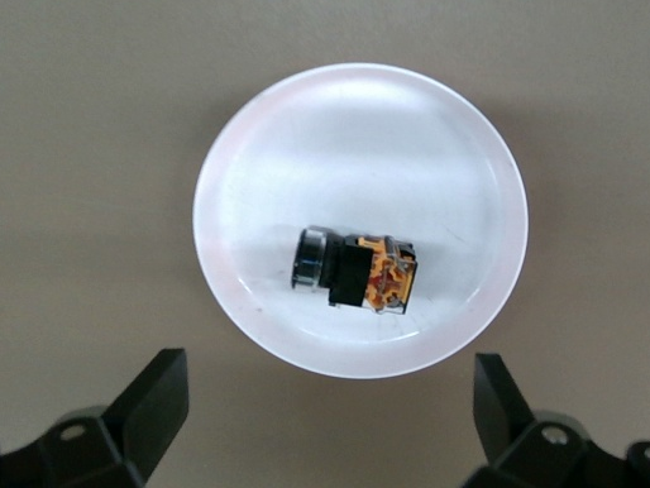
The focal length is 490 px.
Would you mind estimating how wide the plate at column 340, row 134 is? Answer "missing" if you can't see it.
185 millimeters.
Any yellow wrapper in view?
No.
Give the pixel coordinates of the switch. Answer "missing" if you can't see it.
column 354, row 274
